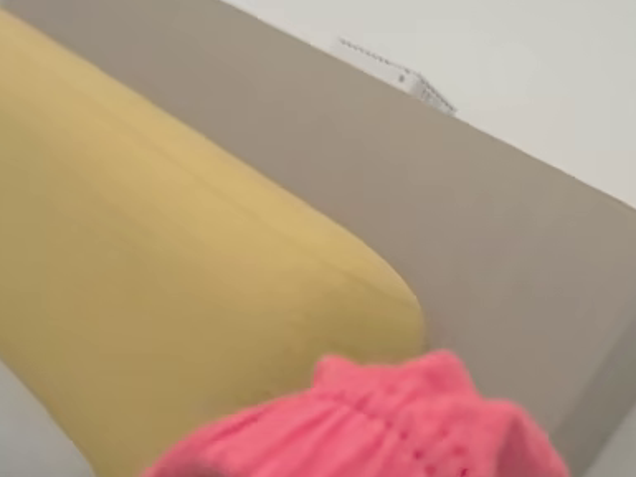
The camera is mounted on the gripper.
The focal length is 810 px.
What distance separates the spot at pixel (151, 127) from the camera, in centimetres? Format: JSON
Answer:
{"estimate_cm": 111.2}
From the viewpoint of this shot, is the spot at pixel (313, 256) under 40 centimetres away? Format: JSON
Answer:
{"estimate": false}
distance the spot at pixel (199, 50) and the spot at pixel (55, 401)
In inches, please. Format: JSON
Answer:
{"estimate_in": 28.7}
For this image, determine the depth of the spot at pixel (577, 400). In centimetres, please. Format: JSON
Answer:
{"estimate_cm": 93.6}
